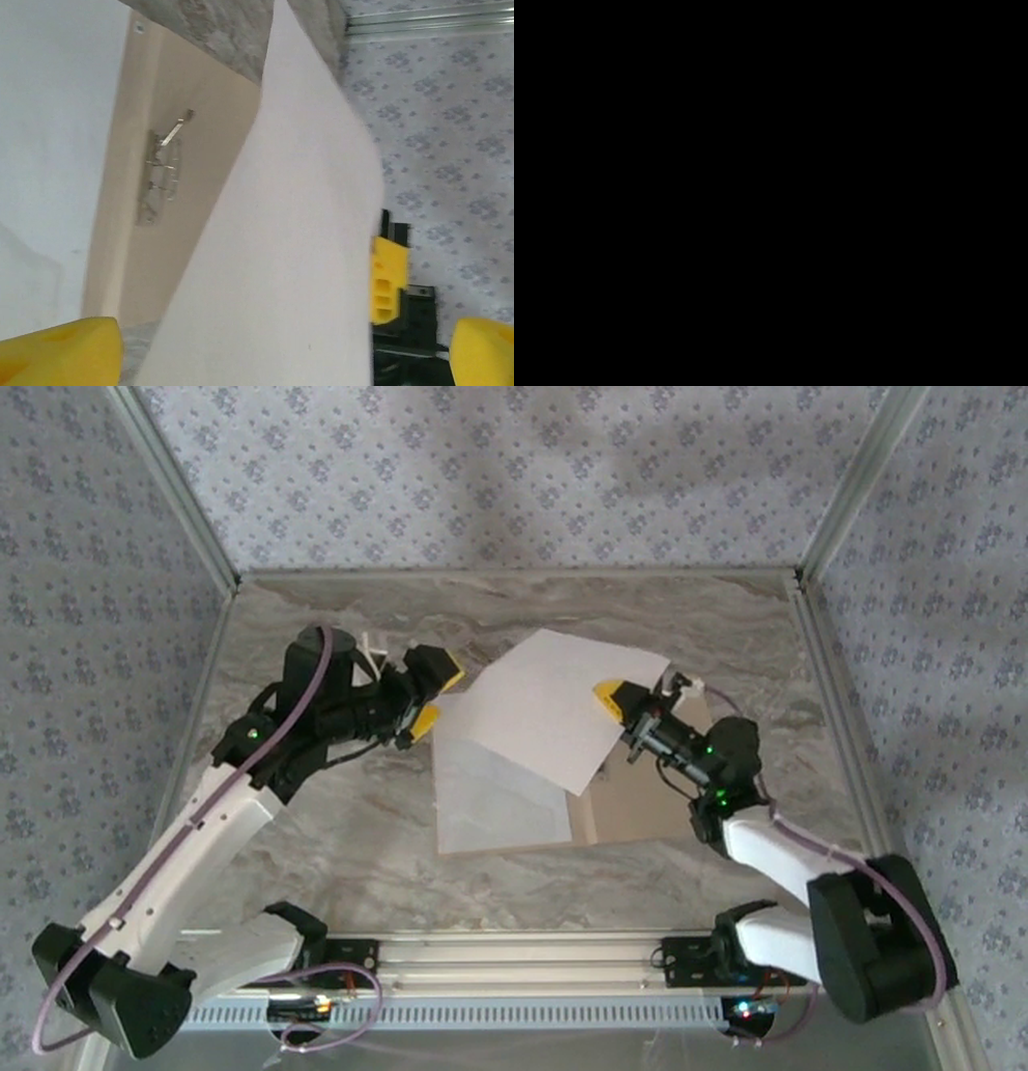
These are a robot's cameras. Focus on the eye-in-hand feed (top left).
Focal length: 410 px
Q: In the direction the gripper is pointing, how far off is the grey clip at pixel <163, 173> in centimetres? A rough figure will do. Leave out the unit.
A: 33
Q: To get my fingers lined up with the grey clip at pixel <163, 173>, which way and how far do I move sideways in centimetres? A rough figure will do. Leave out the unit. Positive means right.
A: -13
